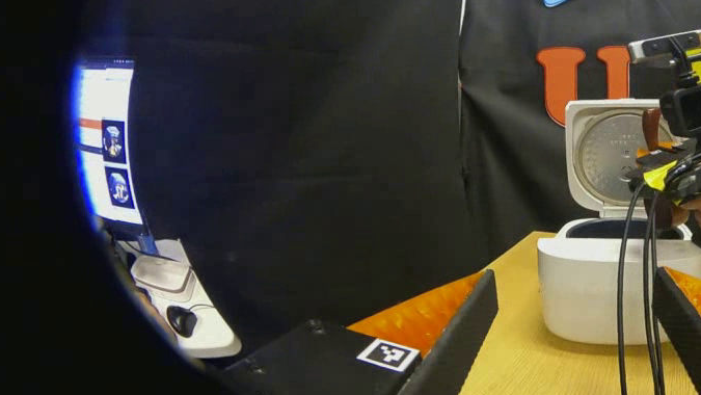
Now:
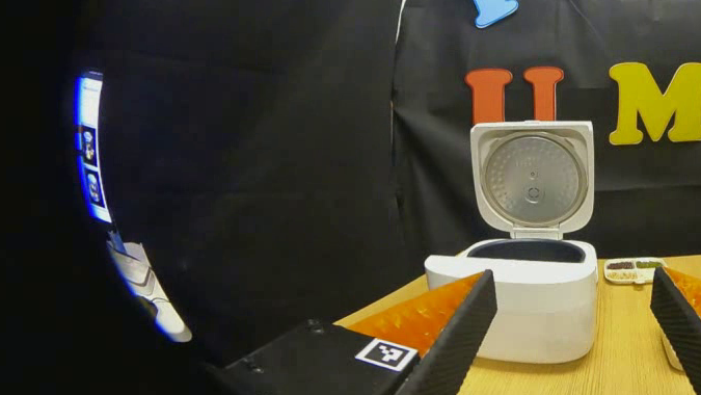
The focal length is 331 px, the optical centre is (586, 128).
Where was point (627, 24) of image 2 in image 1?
[698, 6]
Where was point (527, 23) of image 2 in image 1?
[596, 3]
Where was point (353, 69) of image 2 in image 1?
[420, 48]
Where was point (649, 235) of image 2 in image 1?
out of view
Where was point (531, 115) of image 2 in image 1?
[605, 94]
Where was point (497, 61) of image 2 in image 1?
[569, 40]
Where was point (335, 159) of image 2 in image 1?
[403, 140]
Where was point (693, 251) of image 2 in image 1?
out of view
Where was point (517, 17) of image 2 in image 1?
out of view
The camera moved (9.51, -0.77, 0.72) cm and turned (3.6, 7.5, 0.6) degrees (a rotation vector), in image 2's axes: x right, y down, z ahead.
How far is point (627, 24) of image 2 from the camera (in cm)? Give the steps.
Same point in image 1: (698, 6)
Lens distortion: too large to triangulate
Estimated depth ≈ 101.9 cm
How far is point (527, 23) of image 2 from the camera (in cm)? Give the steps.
Same point in image 1: (596, 3)
Lens distortion: too large to triangulate
Estimated depth ≈ 104.4 cm
